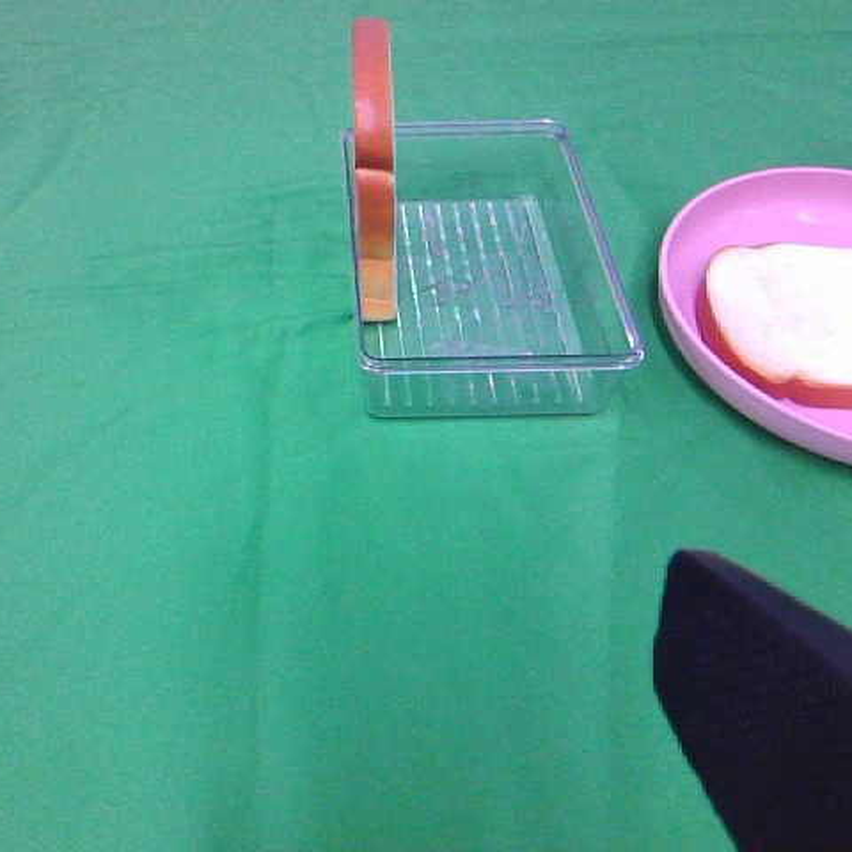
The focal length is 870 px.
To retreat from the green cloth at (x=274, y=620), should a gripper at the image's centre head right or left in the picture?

Right

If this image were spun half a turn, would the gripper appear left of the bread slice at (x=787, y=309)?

No

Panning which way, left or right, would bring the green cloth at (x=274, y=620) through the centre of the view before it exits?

Left

